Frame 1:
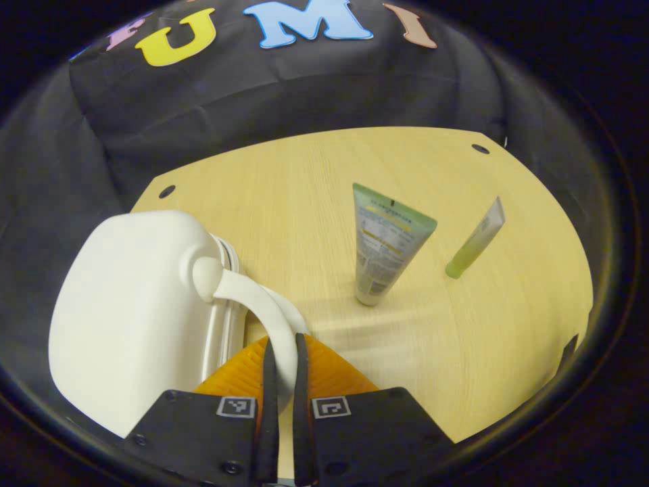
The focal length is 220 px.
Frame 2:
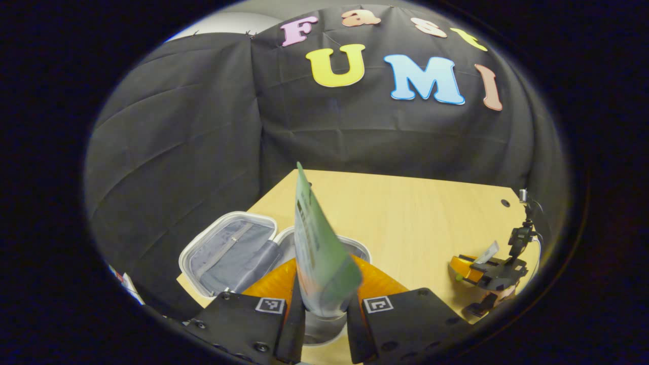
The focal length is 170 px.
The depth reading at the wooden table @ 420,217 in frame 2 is 47.1 centimeters.
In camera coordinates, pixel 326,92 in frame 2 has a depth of 84.7 centimeters.
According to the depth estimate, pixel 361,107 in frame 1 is 68.0 centimeters from the camera.
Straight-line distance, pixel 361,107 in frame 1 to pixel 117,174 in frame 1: 137.1 centimeters.
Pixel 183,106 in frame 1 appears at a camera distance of 58.8 centimeters.
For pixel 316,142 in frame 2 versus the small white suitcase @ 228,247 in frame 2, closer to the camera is the small white suitcase @ 228,247 in frame 2.
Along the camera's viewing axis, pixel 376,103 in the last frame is 75.6 centimeters out.
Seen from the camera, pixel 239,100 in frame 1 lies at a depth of 62.5 centimeters.
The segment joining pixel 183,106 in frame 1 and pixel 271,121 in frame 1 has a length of 41.2 centimeters.
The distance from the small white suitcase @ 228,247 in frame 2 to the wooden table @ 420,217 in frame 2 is 61.3 centimeters.
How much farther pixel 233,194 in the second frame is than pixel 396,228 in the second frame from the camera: 62.0 centimeters.
